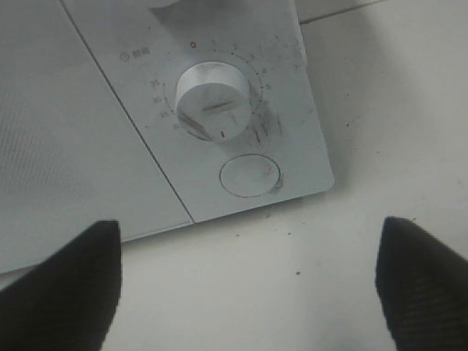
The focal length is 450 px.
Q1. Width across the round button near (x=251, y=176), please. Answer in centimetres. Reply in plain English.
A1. To grasp the round button near (x=251, y=176), the gripper must open about 3.5 centimetres.

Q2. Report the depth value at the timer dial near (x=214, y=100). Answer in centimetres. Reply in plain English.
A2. The timer dial near (x=214, y=100) lies at roughly 20.9 centimetres from the camera.

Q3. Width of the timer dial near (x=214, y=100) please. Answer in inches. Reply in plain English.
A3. The timer dial near (x=214, y=100) is roughly 1.4 inches across.

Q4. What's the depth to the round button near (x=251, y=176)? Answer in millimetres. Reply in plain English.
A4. From where the picture was taken, the round button near (x=251, y=176) is about 265 millimetres away.

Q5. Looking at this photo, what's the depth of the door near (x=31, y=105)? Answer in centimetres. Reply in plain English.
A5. The door near (x=31, y=105) sits 22.8 centimetres from the camera.

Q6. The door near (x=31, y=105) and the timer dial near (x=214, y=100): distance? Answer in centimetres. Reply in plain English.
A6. Measured in 3D, the distance from the door near (x=31, y=105) to the timer dial near (x=214, y=100) is 9.4 centimetres.

